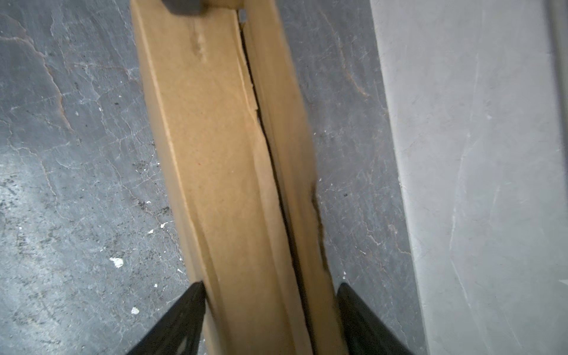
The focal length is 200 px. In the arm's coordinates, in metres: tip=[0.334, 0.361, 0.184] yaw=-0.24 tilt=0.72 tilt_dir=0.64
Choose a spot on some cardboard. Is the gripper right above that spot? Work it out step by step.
Cardboard: pixel (210, 139)
Spot straight below the gripper: (199, 231)
Offset right in the image: about -0.028 m (measured in the arm's xy plane; from this camera angle, the point appears right of the landing spot)
Offset up in the image: about 0.065 m
Image right, in the arm's axes = (cos(yaw), sin(yaw)) = (cos(-0.24), sin(-0.24)) = (0.971, -0.238)
Image up, in the arm's axes = (-sin(yaw), cos(yaw)) = (0.238, 0.971)
Move = offset right * image right + offset up * image up = -0.028 * (0.971, -0.238) + 0.065 * (0.238, 0.971) = (-0.012, 0.070) m
New position = tip + move = (0.334, 0.361) + (-0.012, 0.070) = (0.322, 0.431) m
Distance to move = sqrt((-0.012)^2 + 0.070^2) = 0.071 m
Lined up (within 0.02 m)? 0.071 >= 0.02, so no
